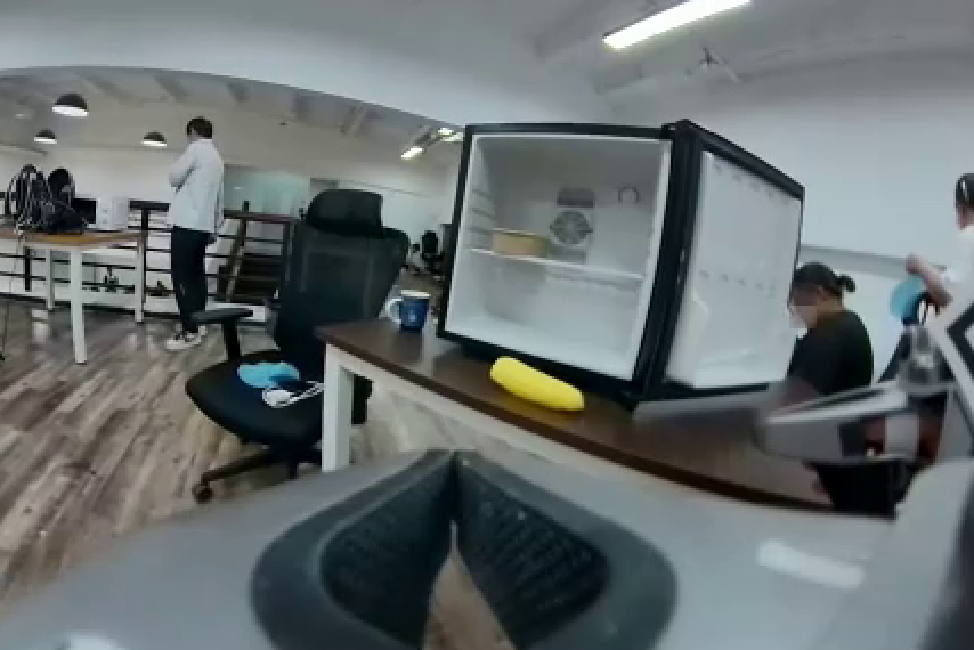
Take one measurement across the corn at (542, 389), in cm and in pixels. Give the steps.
Real span ≈ 15.4 cm
Edges: (494, 366), (581, 408)
Span in pixels = sqrt((581 - 494)^2 + (408 - 366)^2) = 97 px
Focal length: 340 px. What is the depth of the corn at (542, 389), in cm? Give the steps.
Depth = focal length * real span / span in pixels = 340 * 15.4 / 97 = 54.0 cm
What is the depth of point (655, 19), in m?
1.987
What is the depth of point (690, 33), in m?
2.352
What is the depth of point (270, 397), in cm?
95.3
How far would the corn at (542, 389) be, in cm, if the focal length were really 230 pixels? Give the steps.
Depth = focal length * real span / span in pixels = 230 * 15.4 / 97 = 36.5 cm
